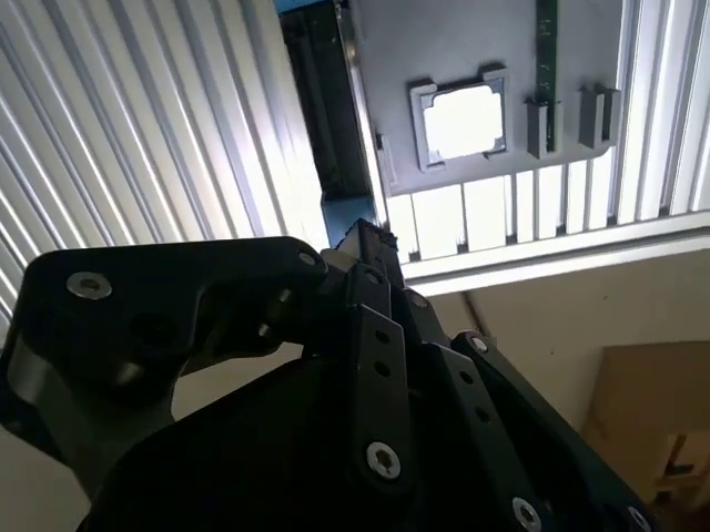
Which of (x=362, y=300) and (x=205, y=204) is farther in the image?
(x=205, y=204)

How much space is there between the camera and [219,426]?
70mm

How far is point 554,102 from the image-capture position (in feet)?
0.905

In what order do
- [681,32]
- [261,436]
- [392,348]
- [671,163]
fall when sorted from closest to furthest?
[261,436], [392,348], [681,32], [671,163]

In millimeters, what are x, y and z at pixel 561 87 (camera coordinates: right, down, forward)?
(136, -116, 285)

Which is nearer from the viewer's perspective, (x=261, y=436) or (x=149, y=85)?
(x=261, y=436)

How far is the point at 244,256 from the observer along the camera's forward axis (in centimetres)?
10.5

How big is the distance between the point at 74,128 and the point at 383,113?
0.719 ft

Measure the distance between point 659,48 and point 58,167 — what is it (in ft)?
1.401

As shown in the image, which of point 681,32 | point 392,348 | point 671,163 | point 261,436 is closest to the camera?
point 261,436

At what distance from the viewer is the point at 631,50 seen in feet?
0.928

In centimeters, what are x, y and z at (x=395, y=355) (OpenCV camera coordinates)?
(0.9, 1.9, 9.4)

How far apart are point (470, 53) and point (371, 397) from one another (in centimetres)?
26.7

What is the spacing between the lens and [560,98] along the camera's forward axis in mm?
275

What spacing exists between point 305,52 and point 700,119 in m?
0.306

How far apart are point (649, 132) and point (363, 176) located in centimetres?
25.8

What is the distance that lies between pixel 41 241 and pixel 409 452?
1.290 feet

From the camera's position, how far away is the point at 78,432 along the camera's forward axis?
0.066 meters

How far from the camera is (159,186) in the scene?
333mm

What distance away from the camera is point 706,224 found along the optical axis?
0.347m

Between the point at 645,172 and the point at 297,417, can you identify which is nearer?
the point at 297,417

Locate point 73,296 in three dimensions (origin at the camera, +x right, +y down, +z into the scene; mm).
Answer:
(-46, 5, 72)

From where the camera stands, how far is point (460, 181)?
12.59 inches
